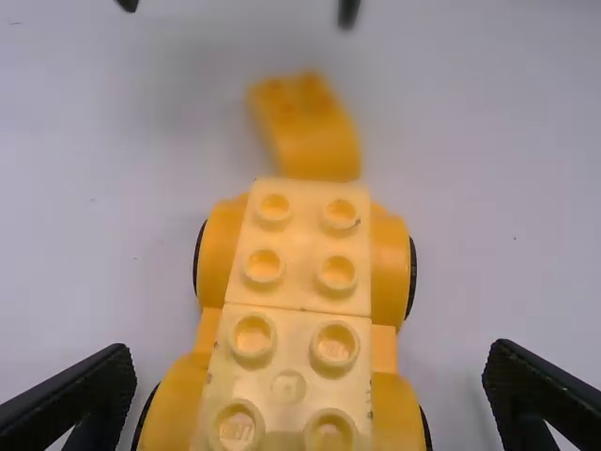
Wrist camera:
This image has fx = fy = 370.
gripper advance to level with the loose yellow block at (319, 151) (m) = 0.067
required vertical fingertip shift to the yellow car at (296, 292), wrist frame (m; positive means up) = 0.026
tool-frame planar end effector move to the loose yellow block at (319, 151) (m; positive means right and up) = [0.004, 0.038]
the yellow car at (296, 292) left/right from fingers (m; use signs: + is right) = -0.003
